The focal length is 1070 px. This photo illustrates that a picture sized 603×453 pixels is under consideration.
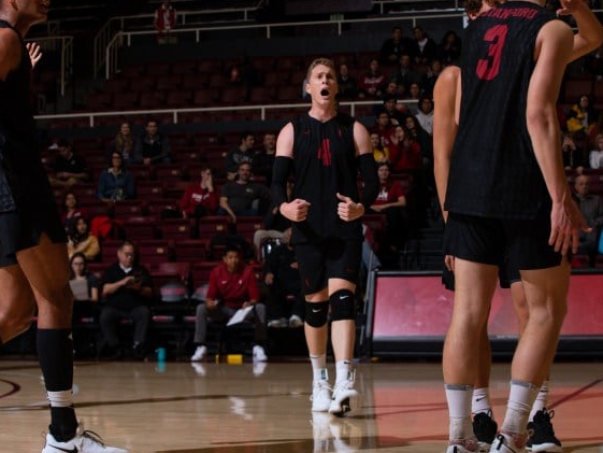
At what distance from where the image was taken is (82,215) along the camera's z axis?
13.5m

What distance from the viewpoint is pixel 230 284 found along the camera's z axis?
1153 centimetres

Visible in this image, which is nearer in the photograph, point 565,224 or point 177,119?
point 565,224

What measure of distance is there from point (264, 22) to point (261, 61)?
1647 mm

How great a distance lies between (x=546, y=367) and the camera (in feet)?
13.0

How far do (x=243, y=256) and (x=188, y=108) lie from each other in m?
6.96

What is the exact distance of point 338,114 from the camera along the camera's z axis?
6.30 m

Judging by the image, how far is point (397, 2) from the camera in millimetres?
20263

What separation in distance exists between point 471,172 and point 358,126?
98.8 inches

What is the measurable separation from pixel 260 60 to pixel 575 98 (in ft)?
19.4

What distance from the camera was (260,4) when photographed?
21.7 m

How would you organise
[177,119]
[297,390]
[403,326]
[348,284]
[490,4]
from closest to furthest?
[490,4] < [348,284] < [297,390] < [403,326] < [177,119]

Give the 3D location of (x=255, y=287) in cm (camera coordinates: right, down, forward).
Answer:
(-50, 66, 1144)

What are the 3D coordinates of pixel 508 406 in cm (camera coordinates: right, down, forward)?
(75, 65, 386)

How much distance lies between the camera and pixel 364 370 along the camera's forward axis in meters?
9.36

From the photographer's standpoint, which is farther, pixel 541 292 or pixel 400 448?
pixel 400 448

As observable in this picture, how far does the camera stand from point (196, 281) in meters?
12.7

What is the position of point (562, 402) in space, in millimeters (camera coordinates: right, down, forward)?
(1593, 1075, 6528)

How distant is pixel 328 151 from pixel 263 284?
5.86m

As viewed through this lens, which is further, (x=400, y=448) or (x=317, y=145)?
(x=317, y=145)

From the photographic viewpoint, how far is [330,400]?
19.6 ft

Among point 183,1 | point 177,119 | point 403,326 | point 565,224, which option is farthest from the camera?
point 183,1

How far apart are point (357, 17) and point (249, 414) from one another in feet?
52.5
